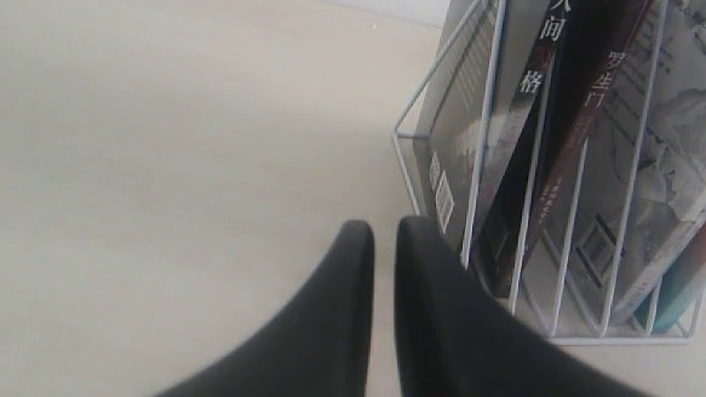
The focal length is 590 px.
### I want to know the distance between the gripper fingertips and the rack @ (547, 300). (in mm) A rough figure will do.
288 mm.

